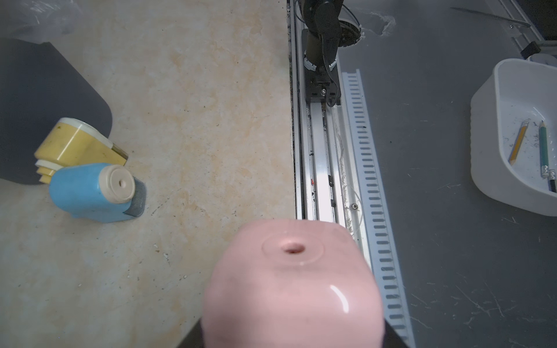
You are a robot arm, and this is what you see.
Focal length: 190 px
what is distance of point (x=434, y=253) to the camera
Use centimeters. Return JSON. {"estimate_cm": 28.1}
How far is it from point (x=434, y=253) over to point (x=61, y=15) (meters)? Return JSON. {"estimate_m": 0.905}
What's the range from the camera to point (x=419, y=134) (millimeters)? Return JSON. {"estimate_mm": 355}
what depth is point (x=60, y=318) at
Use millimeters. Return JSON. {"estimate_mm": 249}
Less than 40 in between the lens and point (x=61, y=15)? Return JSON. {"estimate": true}
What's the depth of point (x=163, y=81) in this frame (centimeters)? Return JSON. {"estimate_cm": 39.8}
